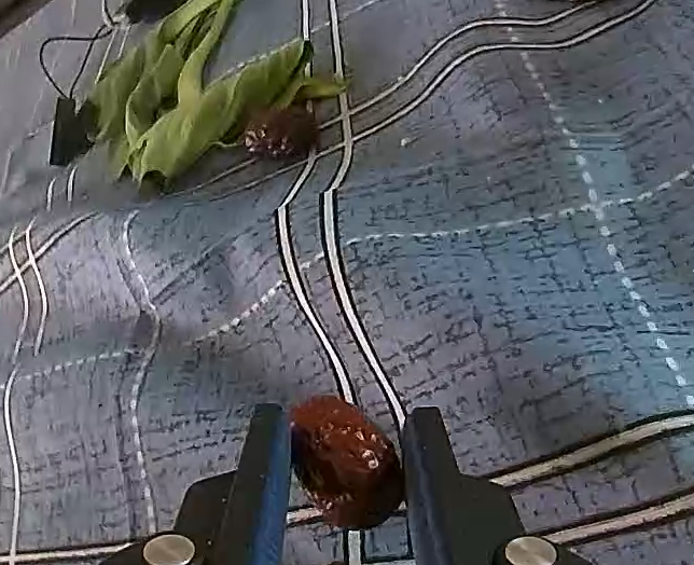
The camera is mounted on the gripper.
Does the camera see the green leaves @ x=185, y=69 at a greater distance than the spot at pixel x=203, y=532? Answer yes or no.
Yes
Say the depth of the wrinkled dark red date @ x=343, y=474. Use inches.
4.9 in
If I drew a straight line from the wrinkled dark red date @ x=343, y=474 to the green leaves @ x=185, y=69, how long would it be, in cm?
24.6 cm
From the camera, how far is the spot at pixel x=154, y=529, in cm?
18.0 cm
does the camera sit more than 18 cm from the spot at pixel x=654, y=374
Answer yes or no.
No
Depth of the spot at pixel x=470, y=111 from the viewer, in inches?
7.7 in
